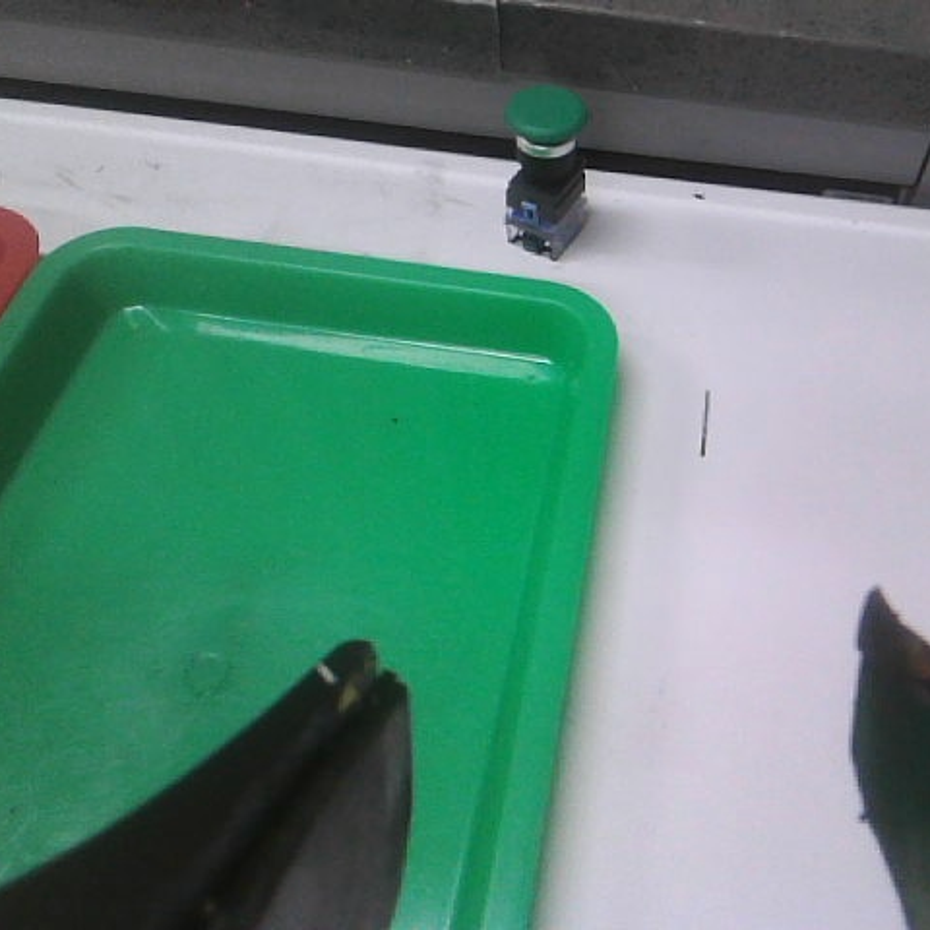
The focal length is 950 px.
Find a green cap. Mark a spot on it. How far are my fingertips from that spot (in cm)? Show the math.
Where the fingertips would meet: at (631, 704), depth ≈ 11.7 cm
Green cap: at (545, 115), depth ≈ 44.0 cm
Forward = object depth − fingertip depth = 44.0 − 11.7 = 32.3 cm
Right of the fingertips ≈ -3.1 cm
Down from the fingertips ≈ -18.2 cm
Distance = √(forward² + right² + down²) = √(32.3² + (-3.1)² + (-18.2)²) = 37.2 cm
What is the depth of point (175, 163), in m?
0.517
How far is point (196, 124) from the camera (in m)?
0.537
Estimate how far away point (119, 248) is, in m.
0.434
